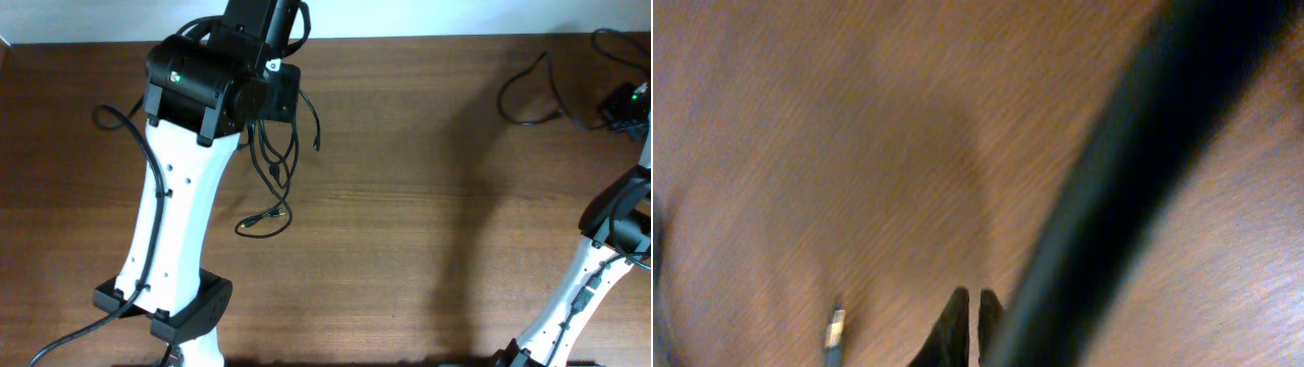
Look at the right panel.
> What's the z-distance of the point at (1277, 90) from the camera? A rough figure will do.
4 inches
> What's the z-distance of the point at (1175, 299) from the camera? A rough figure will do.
4 inches
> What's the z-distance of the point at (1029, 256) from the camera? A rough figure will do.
5 inches
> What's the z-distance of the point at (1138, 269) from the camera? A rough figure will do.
4 inches
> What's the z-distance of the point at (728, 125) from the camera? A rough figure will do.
6 inches
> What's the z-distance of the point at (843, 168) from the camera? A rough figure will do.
5 inches
